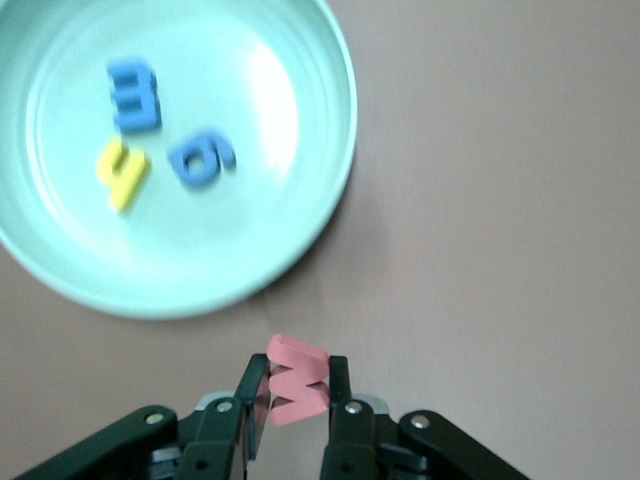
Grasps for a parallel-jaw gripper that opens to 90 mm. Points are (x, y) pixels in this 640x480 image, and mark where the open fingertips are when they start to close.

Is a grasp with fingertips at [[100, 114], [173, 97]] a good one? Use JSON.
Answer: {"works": true}

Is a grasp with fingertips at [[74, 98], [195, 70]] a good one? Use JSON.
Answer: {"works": true}

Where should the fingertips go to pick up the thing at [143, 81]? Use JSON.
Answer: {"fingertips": [[96, 105], [176, 91]]}

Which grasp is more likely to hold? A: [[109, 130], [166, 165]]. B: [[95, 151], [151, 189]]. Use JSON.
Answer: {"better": "B", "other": "slips"}

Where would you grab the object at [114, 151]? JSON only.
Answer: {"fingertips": [[83, 156], [155, 196]]}

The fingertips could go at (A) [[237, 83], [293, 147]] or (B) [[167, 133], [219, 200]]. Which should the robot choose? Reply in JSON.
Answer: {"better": "B", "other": "misses"}

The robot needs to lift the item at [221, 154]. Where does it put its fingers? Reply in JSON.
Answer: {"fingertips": [[179, 124], [228, 193]]}

